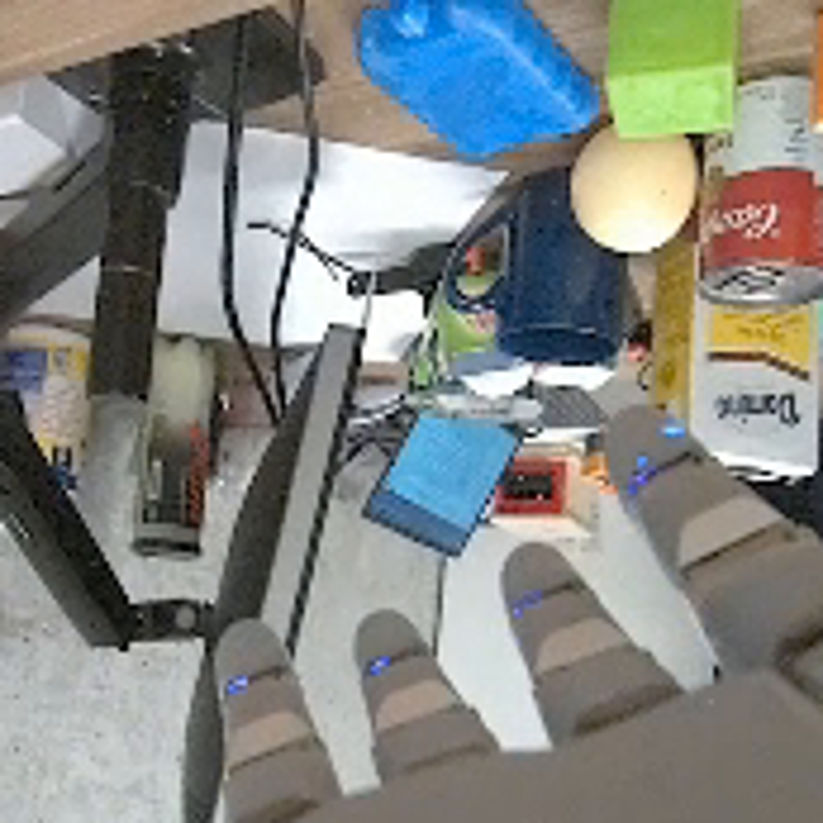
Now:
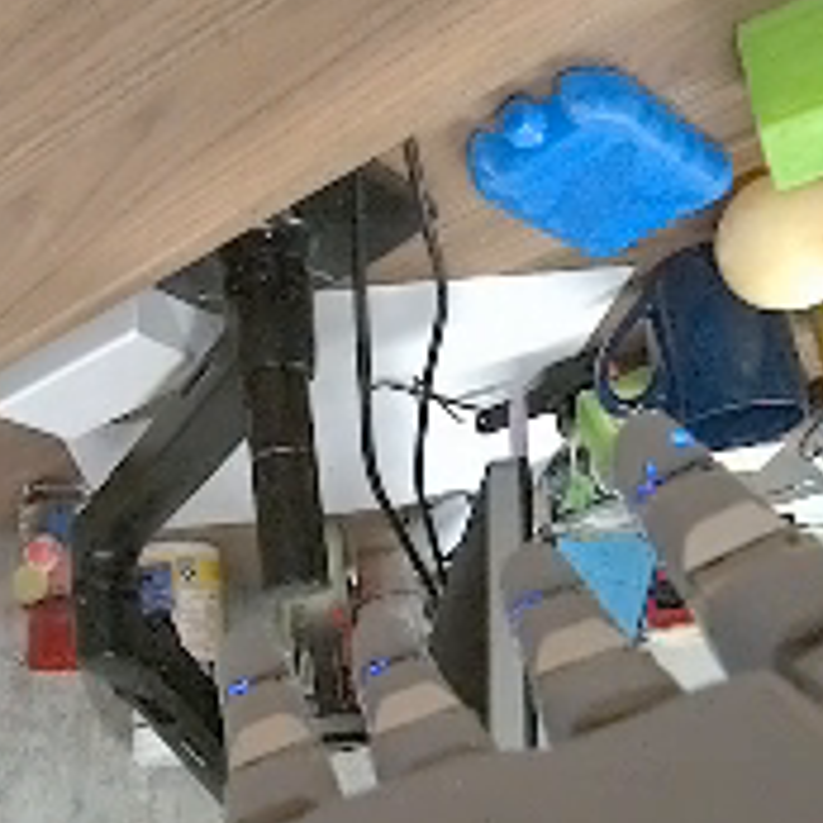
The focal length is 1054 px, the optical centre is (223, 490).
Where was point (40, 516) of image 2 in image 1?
out of view
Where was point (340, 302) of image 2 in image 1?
[216, 137]
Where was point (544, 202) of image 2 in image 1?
[419, 92]
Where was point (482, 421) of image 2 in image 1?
[352, 284]
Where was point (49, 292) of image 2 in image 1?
out of view
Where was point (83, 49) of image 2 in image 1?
out of view
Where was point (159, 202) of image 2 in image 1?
out of view
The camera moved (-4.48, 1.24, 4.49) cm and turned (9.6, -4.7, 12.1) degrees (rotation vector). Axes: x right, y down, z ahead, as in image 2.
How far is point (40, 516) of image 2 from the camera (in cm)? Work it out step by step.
Match in image 1: out of view, so can't triangulate
Estimated depth: about 95.4 cm
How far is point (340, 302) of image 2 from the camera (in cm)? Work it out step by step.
Match in image 1: (216, 137)
Lens distortion: small, but non-square pixels can throw off triangulation
Estimated depth: about 68.5 cm
